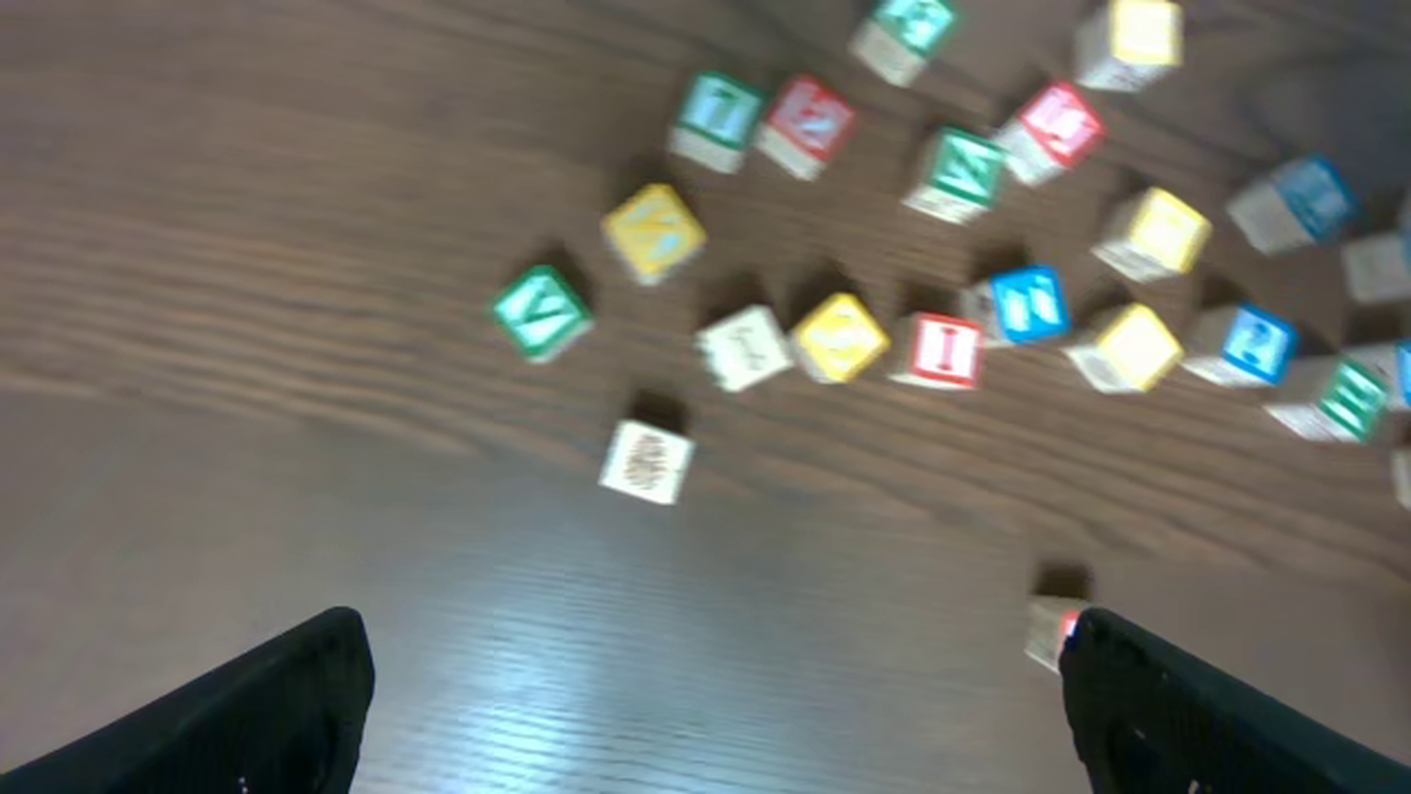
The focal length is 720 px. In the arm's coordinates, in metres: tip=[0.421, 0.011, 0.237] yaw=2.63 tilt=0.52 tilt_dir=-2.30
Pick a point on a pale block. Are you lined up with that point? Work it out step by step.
Pale block: pixel (649, 453)
Going straight down, the gripper lands at: (645, 499)
Offset right in the picture: about 0.001 m
Offset up in the picture: about 0.020 m
Picture right, in the arm's axes = (cos(yaw), sin(yaw)) = (cos(2.63), sin(2.63)) = (-0.872, 0.490)
Picture up, in the arm's axes = (-sin(yaw), cos(yaw)) = (-0.490, -0.872)
Move = offset right * picture right + offset up * picture up = 0.001 * (-0.872, 0.490) + 0.020 * (-0.490, -0.872) = (-0.011, -0.017) m
Target = tip + move = (0.421, 0.011) + (-0.011, -0.017) = (0.410, -0.006) m
Distance to move = sqrt((-0.011)^2 + (-0.017)^2) = 0.02025 m
Lined up (within 0.02 m)? 0.02025 >= 0.02, so no
